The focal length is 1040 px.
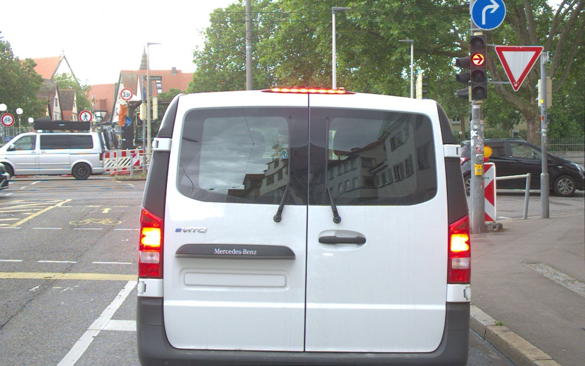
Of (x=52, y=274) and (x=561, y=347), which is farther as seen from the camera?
(x=52, y=274)

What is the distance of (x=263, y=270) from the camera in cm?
543

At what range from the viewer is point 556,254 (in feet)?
47.6

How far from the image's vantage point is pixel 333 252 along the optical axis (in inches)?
210

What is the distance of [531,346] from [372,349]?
287 cm

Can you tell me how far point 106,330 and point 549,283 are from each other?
17.0 feet

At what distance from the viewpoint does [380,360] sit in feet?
18.0

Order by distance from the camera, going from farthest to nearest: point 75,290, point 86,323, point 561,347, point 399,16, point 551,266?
point 399,16, point 551,266, point 75,290, point 86,323, point 561,347

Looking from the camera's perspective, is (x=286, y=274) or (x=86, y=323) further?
(x=86, y=323)

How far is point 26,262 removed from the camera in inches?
525

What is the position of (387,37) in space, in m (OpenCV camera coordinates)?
(4.61, -6.69, 49.75)

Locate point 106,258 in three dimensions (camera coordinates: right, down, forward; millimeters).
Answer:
(-2472, 1057, 14030)

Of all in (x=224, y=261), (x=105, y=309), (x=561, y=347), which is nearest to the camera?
(x=224, y=261)

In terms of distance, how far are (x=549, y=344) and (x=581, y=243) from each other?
8139 mm

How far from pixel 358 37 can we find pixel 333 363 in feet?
130

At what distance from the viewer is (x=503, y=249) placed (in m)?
15.4

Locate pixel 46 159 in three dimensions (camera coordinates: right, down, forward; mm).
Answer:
(-9550, -787, 40857)

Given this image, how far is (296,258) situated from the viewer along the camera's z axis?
5.44 metres

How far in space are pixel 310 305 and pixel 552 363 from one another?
2.69 meters

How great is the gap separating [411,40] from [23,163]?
631 inches

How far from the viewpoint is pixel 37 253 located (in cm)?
1425

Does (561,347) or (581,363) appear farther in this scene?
(561,347)

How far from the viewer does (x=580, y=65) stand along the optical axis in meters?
48.9
